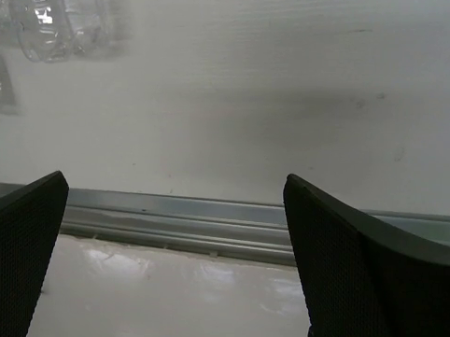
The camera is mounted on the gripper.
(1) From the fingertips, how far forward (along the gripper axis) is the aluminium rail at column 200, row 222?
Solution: Around 0.094m forward.
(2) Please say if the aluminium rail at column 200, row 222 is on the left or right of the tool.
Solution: Pretty sure it's right.
